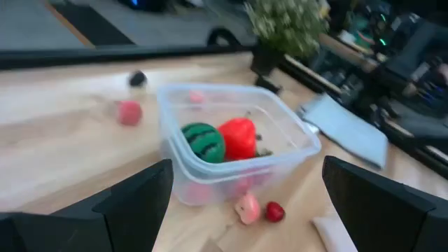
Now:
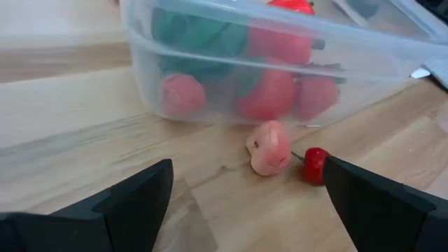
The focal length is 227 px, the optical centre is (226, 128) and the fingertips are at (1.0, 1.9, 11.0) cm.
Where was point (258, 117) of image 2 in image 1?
[238, 191]
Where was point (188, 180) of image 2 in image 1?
[213, 238]
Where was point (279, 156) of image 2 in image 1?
[255, 212]
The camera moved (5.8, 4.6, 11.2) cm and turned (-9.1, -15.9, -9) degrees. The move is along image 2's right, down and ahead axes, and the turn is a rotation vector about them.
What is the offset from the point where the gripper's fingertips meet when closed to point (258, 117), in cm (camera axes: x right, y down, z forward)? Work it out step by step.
In image 1: (238, 191)
Lens distortion: small
Without the rotation = (238, 191) rotated by (9.1, 15.9, 9) degrees = (295, 162)
Disparity in y = 162 - 117 = 45 px
Pixels from centre = 162 - 128 = 34 px
Depth = (focal length × move down - pixels from centre × move ahead) / disparity = (227 × 4.6 - 34 × 11.2) / 45 = (1044.2 - 380.8) / 45 = 663.4 / 45 = 14.7 cm
Right of the camera = (x - centre x) × depth / focal length = (258 - 226) × 14.7 / 227 = 2.1 cm
Down from the camera = (y - centre y) × depth / focal length = (117 - 128) × 14.7 / 227 = -0.7 cm
Offset = (right, down, depth) - fingertips = (2.1, -0.7, 14.7) - (1.0, 1.9, 11.0) = (1.1, -2.6, 3.7) cm
Is that point where the fingertips would close? no
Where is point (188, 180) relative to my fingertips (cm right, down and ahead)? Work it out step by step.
In image 1: (213, 238)
Lens distortion: small
Without the rotation = (213, 238) rotated by (9.1, 15.9, 9) degrees = (262, 199)
Disparity in x = 262 - 188 = 74 px
Pixels from centre = 262 - 226 = 36 px
Depth = (focal length × move right - pixels from centre × move ahead) / disparity = (227 × 5.8 - 36 × 11.2) / 74 = (1316.6 - 403.2) / 74 = 913.4 / 74 = 12.3 cm
Right of the camera = (x - centre x) × depth / focal length = (188 - 226) × 12.3 / 227 = -2.1 cm
Down from the camera = (y - centre y) × depth / focal length = (180 - 128) × 12.3 / 227 = 2.8 cm
Offset = (right, down, depth) - fingertips = (-2.1, 2.8, 12.3) - (1.0, 1.9, 11.0) = (-3.1, 0.9, 1.3) cm
Is that point where the fingertips would close? maybe
